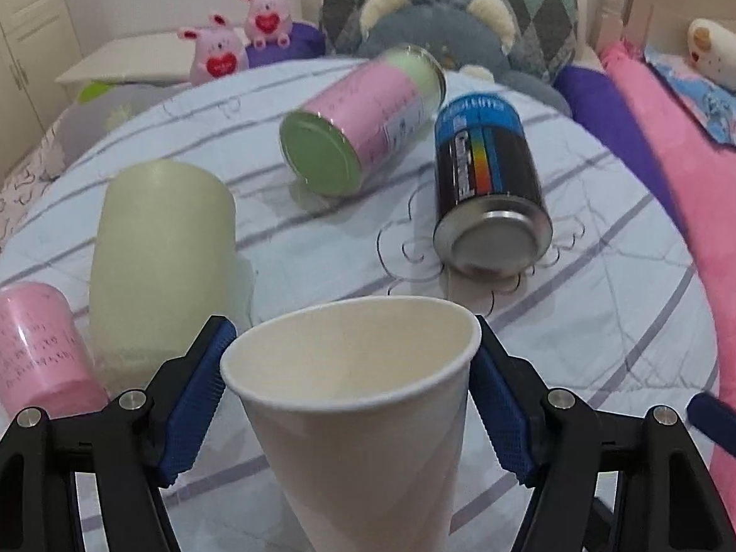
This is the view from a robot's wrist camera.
Query: Edge to edge, how wide is the pink can?
Result: I'd put it at 6.3 cm.
Query: Between the pink can and the white cup, what's closest to the camera?
Result: Pretty sure it's the white cup.
Query: how far between the white cup at [362, 442] and the pink can at [362, 122]
Result: Roughly 19.0 cm in a straight line.
